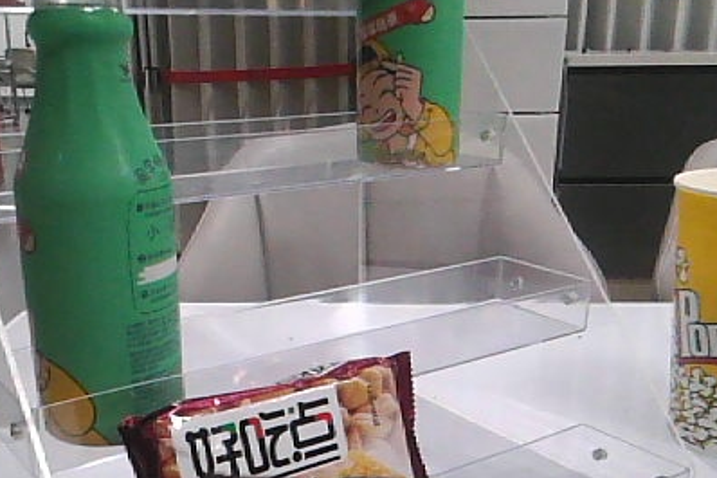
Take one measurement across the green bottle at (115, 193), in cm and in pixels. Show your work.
Real size: about 6.4 cm
Edge pixels: (15, 199), (173, 190)
Apparent size = sqrt((173 - 15)^2 + (199 - 190)^2) = 158 px
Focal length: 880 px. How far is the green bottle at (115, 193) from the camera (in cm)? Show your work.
Depth = focal length * real size / apparent size = 880 * 6.4 / 158 = 35.6 cm
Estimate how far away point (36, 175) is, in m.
0.35
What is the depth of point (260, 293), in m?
1.06
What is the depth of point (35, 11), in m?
0.34
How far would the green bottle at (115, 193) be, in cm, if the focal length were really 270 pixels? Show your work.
Depth = focal length * real size / apparent size = 270 * 6.4 / 158 = 10.9 cm
